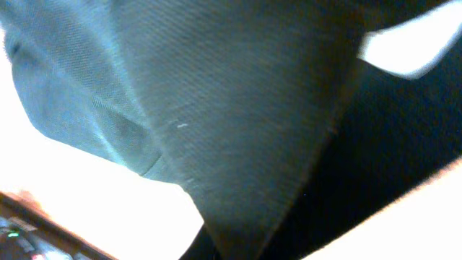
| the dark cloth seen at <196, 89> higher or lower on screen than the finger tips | higher |
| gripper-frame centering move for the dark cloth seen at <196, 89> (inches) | left by 0.5, up by 1.9 |
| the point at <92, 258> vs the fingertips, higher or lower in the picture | lower |
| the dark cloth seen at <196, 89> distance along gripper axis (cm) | 1.5 |
